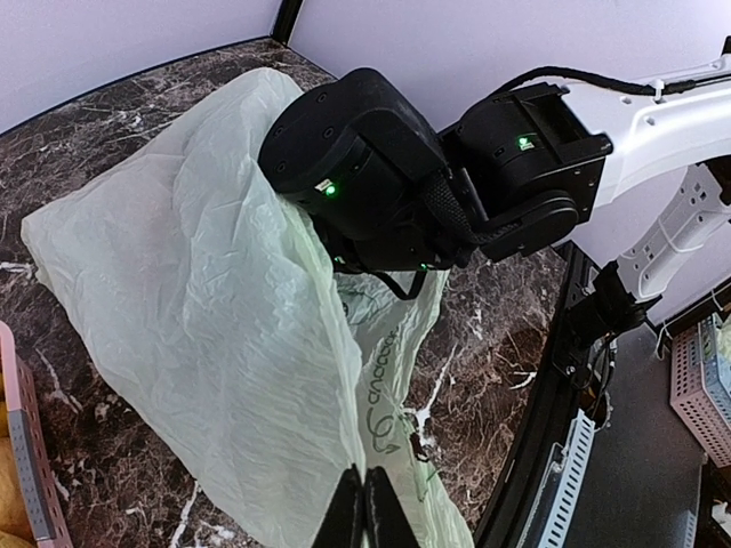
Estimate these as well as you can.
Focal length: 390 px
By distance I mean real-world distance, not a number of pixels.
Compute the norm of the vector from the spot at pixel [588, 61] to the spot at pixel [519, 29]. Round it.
0.12 m
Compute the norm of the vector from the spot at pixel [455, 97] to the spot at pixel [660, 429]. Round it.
0.69 m
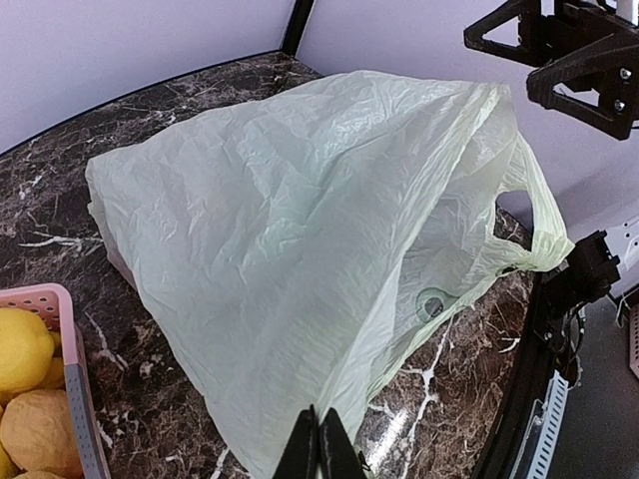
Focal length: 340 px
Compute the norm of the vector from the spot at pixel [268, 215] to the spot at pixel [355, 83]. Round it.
0.10 m
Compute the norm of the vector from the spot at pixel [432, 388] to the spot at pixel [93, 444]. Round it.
0.33 m
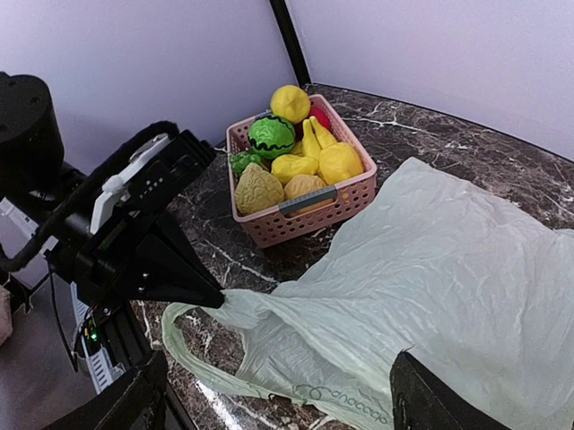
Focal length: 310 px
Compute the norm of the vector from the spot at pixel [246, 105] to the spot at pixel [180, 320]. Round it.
0.61 m
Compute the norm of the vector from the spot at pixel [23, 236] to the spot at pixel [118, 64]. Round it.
0.47 m
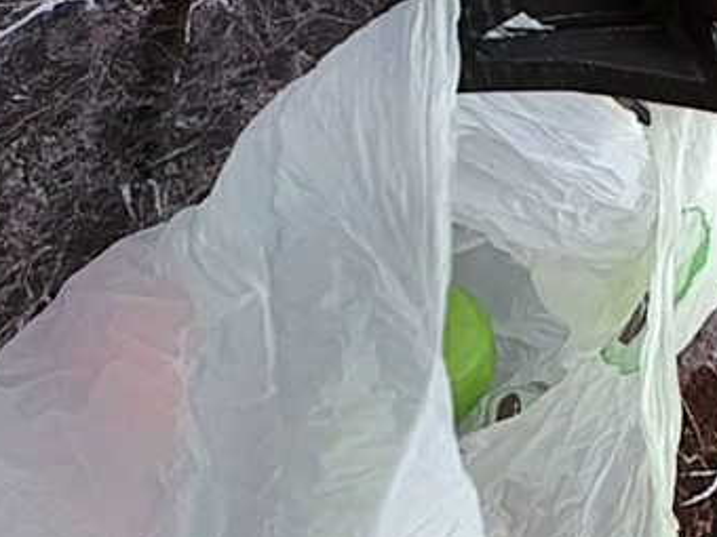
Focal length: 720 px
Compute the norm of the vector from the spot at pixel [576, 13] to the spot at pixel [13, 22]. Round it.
0.41 m
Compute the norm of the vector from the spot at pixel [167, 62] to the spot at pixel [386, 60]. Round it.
0.36 m
